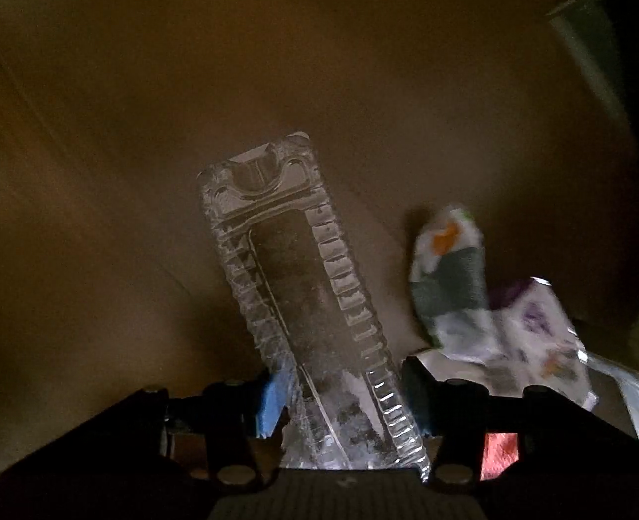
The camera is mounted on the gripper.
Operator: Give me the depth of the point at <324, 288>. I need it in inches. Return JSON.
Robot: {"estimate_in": 4.6}
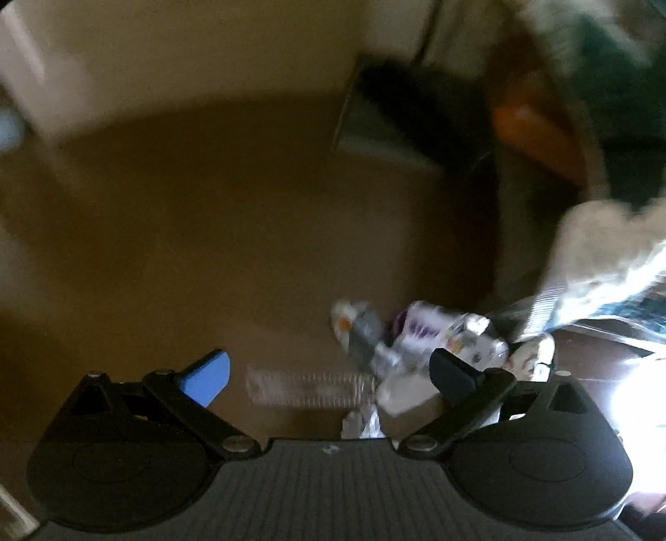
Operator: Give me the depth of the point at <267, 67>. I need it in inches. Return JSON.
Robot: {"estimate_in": 18.3}
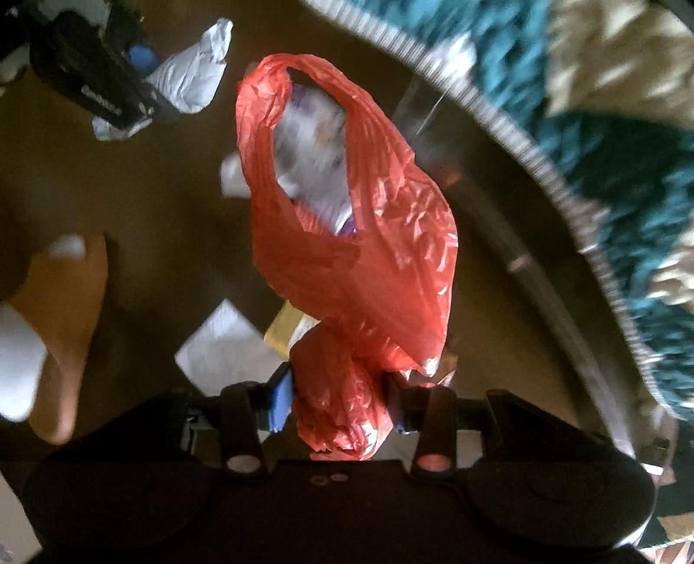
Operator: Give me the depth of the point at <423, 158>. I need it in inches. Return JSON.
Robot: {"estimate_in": 12.5}
